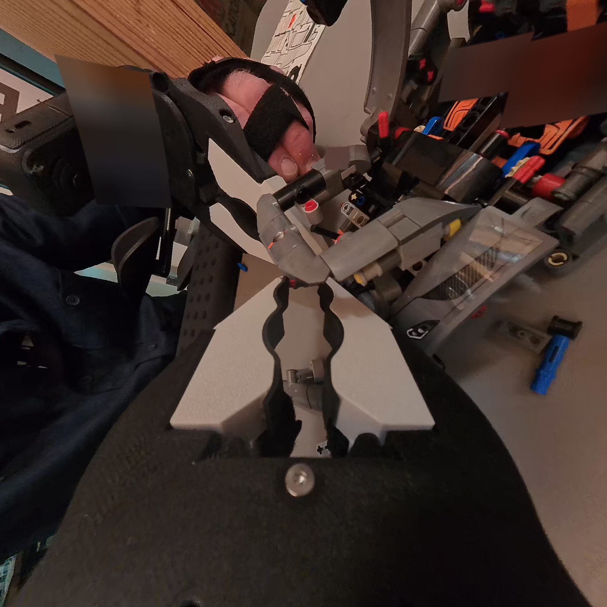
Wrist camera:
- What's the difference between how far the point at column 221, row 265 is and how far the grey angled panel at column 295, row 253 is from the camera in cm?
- 20 cm
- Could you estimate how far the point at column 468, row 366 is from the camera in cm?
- 12 cm
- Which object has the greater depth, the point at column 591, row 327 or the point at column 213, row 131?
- the point at column 213, row 131
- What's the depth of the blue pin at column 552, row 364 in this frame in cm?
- 10 cm
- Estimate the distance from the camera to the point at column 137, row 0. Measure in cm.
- 43 cm
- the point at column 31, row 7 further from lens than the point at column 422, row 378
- yes
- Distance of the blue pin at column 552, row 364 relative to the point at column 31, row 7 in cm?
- 76 cm
